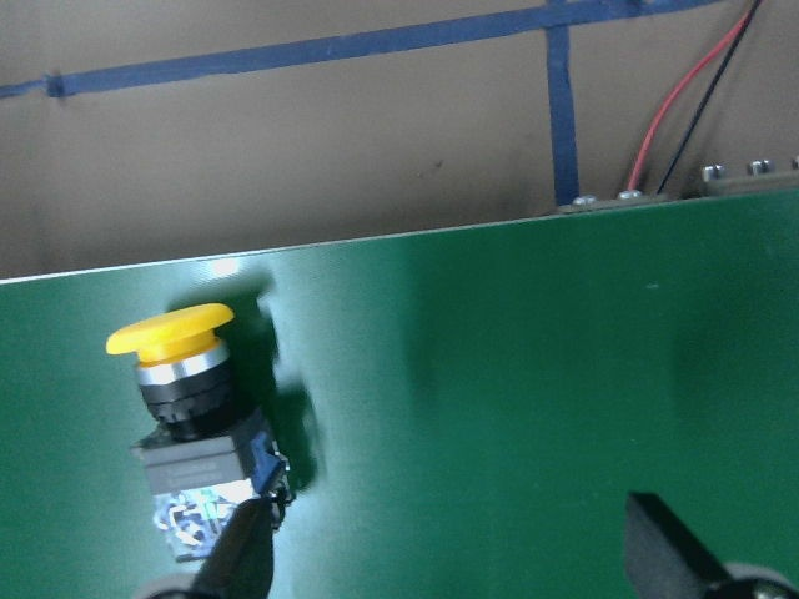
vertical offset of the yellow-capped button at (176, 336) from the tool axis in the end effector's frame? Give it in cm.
4.5 cm up

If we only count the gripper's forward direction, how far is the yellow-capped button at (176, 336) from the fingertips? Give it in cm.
2.6 cm

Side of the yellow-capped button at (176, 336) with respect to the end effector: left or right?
left

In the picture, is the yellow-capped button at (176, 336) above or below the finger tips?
above

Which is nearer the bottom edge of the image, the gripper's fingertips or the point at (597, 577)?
the point at (597, 577)

